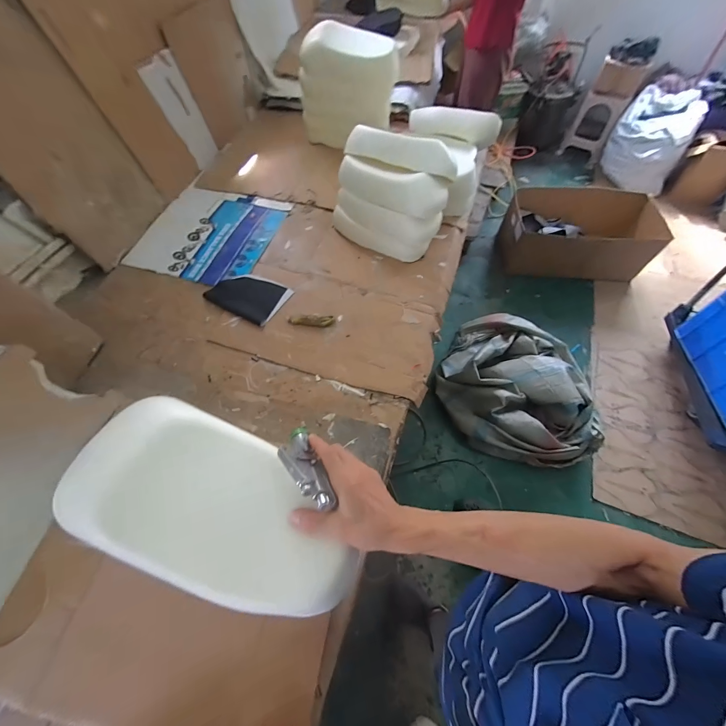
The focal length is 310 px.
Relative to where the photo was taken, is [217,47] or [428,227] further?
[217,47]

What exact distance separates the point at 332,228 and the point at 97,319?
856 mm

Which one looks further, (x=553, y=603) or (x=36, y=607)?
(x=36, y=607)

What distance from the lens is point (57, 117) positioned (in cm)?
94.6

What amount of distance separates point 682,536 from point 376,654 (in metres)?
1.35

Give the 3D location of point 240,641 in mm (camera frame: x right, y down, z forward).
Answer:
(-230, 524, 580)

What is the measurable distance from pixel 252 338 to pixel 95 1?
1166mm

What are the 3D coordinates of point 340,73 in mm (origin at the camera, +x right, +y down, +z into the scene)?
(-87, -1118, 1192)

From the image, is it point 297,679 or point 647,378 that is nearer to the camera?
point 297,679

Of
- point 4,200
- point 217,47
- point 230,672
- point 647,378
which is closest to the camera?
point 230,672

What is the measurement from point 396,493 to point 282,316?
94.5 cm

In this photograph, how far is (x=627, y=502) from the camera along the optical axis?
135.2 centimetres

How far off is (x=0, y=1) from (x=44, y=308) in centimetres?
83.1

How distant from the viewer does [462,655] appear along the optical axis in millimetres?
452

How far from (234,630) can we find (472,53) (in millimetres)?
2433

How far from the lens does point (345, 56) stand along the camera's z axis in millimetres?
1138

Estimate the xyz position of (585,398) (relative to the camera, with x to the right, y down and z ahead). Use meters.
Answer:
(0.989, 0.156, 1.371)

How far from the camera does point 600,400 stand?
1.60 metres

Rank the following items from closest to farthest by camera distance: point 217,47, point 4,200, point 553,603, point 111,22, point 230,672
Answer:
point 553,603 < point 230,672 < point 4,200 < point 111,22 < point 217,47

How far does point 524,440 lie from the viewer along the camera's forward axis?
53.39 inches

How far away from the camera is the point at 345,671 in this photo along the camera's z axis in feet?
3.71

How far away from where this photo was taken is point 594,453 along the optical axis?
1.40 meters

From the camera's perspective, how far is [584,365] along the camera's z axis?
1.72m
